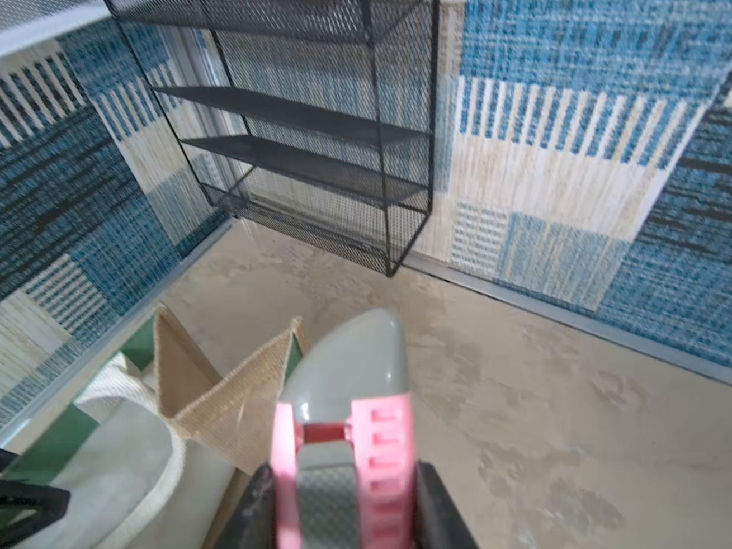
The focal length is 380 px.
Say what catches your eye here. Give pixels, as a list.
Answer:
- black mesh shelf (305,122)

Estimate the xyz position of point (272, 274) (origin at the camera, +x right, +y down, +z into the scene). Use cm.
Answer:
(-15.5, -0.1, 60.7)

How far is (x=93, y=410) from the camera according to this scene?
233 millimetres

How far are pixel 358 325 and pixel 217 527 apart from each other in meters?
0.394

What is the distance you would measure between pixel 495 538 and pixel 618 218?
0.334m

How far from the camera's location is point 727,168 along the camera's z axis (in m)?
0.359

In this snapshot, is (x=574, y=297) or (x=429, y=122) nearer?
(x=429, y=122)

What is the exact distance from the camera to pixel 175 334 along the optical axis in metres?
0.271

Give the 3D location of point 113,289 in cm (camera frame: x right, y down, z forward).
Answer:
(-42.2, 2.3, 60.1)

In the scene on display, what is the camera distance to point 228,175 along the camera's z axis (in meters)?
0.704

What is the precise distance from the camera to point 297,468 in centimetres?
8.4

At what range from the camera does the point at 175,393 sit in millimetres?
241

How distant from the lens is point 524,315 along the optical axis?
1.692 ft

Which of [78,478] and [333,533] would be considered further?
[78,478]

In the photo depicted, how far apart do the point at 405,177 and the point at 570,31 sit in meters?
0.242

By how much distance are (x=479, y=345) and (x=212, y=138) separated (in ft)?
1.479

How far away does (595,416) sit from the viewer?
16.69 inches

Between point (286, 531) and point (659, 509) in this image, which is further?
point (659, 509)
